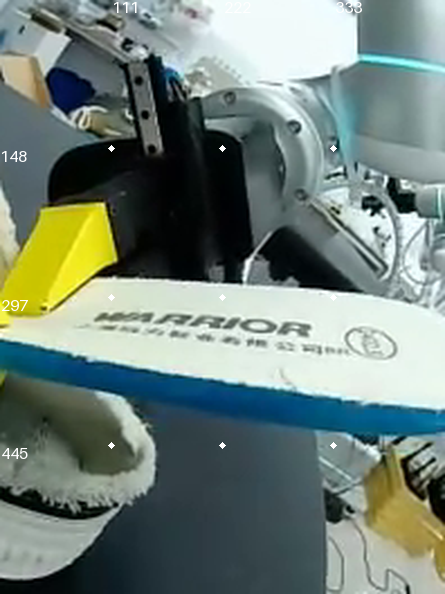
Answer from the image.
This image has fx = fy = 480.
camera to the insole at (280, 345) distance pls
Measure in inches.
3.7
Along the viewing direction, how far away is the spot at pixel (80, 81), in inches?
146.8
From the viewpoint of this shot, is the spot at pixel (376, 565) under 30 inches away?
Nope.
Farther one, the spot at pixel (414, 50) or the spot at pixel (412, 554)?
spot at pixel (412, 554)
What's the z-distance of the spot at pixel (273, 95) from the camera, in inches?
10.8
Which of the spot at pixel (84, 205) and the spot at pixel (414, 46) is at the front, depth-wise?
spot at pixel (84, 205)
